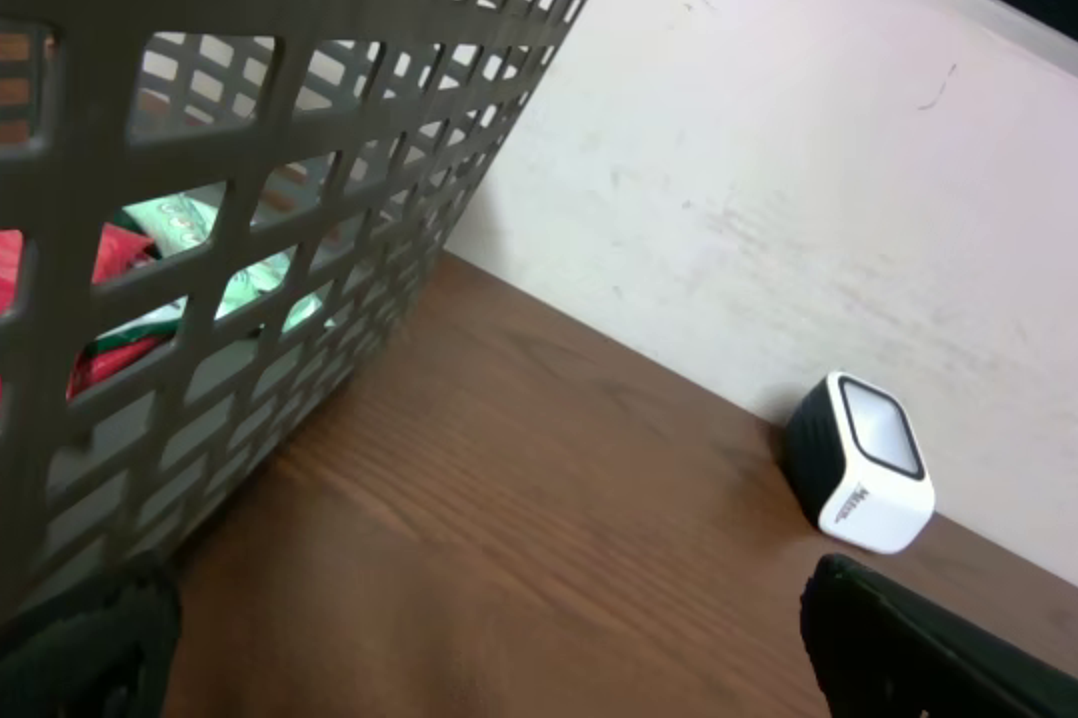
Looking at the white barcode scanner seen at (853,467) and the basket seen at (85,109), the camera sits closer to the basket.
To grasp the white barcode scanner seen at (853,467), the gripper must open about 10.5 cm.
